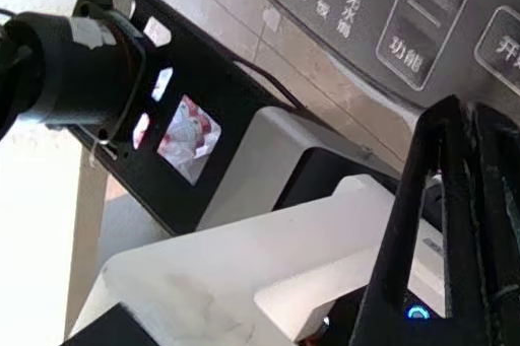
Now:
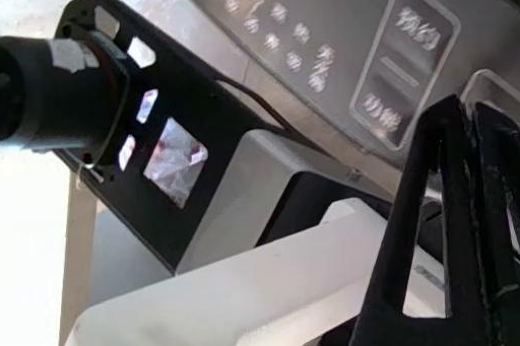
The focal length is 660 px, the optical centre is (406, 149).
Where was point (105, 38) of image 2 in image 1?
[122, 17]
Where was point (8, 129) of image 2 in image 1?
[28, 101]
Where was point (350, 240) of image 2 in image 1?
[361, 211]
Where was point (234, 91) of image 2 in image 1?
[247, 70]
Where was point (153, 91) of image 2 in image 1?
[168, 70]
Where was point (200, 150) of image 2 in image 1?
[213, 127]
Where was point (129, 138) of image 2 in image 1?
[143, 115]
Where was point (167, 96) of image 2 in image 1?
[181, 75]
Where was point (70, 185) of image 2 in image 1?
[81, 166]
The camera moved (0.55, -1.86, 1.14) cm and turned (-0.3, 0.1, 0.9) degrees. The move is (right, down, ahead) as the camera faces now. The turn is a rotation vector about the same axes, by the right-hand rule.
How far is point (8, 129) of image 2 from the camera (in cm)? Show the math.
In image 1: (28, 101)
Lens distortion: small
With the camera's turn undone = (28, 101) rotated by (0.3, -0.1, -0.9) degrees = (26, 103)
Shift in y = 103 − 129 = -26 px
Pixels from centre = 103 − 149 = -46 px
Depth = (focal length × move down − pixels from centre × move ahead) / shift = (660 × (-1.86) − (-46) × 1.14) / (-26) = (-1227.6 − (-52.44)) / (-26) = -1175.16 / (-26) = 45.2 cm
